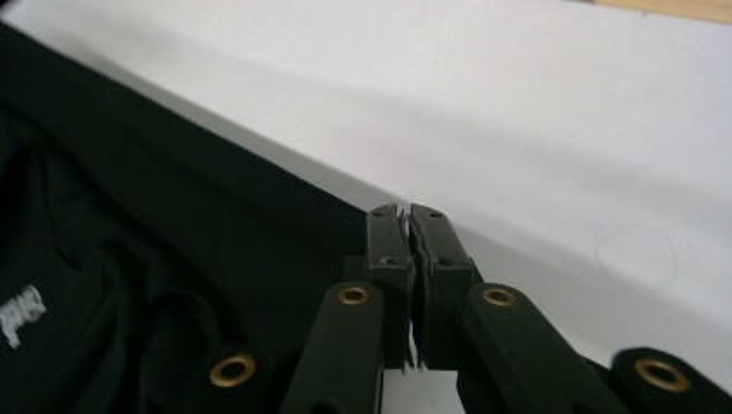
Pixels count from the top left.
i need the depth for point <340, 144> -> around 0.229 metres
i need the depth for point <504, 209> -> around 0.186 metres
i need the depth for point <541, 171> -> around 0.189 metres
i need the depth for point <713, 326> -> around 0.144 metres
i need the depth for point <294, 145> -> around 0.238 metres
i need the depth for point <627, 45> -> around 0.209 metres
